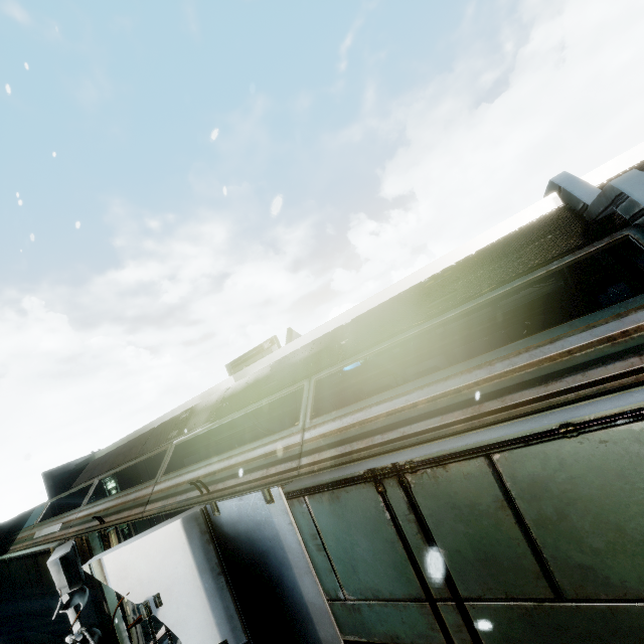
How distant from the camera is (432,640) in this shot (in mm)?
2561

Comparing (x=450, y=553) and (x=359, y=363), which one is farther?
(x=359, y=363)

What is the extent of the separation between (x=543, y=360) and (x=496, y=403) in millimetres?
474

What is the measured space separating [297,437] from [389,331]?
6.68 feet

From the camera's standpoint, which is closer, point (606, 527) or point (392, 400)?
point (606, 527)

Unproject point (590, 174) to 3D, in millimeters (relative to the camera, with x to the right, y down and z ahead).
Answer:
(3484, -1915, 4184)

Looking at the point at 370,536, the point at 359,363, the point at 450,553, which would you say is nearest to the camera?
the point at 450,553

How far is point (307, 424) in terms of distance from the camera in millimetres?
3861

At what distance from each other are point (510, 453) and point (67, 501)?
16704 millimetres

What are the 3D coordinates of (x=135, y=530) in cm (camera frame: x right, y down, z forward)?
(-810, 906, 1398)

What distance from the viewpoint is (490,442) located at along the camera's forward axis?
2.21m

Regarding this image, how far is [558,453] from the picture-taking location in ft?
6.60

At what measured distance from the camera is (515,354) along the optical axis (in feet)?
8.62

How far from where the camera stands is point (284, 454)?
12.6 feet

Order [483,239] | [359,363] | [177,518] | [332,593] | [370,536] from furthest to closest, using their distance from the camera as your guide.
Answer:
[359,363]
[483,239]
[177,518]
[332,593]
[370,536]

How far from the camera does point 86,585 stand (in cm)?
565

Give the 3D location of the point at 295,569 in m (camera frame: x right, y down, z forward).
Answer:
(-0.29, 2.65, 3.46)

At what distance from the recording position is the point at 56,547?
20.6 feet

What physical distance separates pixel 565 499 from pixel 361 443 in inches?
63.2

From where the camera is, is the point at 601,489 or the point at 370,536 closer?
the point at 601,489

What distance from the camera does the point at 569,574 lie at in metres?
2.04

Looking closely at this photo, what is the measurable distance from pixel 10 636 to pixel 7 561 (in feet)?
8.51

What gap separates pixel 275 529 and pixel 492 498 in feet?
7.90
